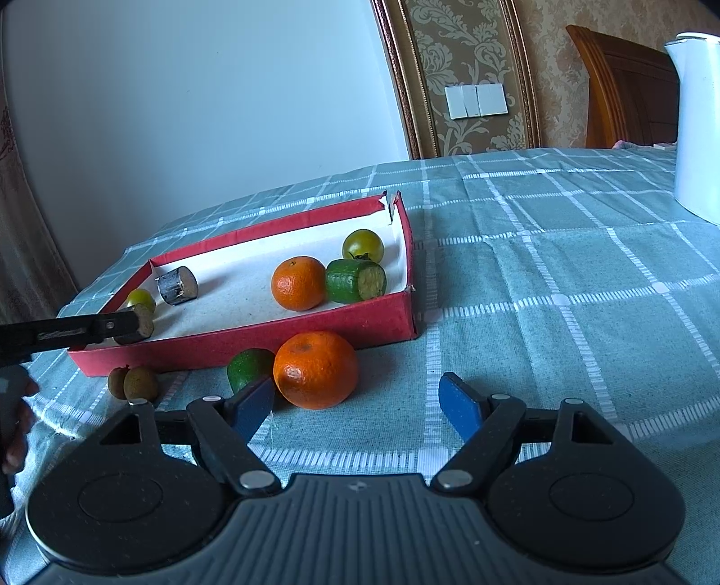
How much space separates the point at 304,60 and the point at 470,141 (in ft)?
1.57

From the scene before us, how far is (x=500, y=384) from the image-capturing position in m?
0.15

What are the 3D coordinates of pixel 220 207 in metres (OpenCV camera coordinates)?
(-0.301, -0.203, 0.675)

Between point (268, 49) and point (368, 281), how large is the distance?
801 millimetres

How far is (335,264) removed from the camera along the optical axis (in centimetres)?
23.6

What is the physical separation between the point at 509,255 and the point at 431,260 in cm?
6.4

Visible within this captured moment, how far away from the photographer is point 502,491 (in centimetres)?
5.0

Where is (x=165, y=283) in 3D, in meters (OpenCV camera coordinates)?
(-0.187, -0.016, 0.290)

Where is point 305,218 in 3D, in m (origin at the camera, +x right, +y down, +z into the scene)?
(-0.055, -0.086, 0.346)

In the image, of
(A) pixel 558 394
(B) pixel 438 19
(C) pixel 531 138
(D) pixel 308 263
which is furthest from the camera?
(C) pixel 531 138

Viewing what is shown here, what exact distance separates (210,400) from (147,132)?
38.60 inches

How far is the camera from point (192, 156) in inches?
30.97

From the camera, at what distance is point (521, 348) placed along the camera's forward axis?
0.548 feet

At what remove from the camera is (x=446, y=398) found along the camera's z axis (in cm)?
12.5

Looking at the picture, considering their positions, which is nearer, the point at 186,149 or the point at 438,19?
the point at 438,19

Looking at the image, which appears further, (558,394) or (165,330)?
(165,330)

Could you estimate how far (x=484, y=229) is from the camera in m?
0.29

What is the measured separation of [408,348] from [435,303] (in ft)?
0.14

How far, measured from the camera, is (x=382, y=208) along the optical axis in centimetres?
33.5

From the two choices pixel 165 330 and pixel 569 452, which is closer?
pixel 569 452

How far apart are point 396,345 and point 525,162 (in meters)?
0.44

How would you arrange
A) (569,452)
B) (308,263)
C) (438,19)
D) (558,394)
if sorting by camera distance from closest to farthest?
(569,452)
(558,394)
(308,263)
(438,19)

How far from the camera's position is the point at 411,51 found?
0.64m
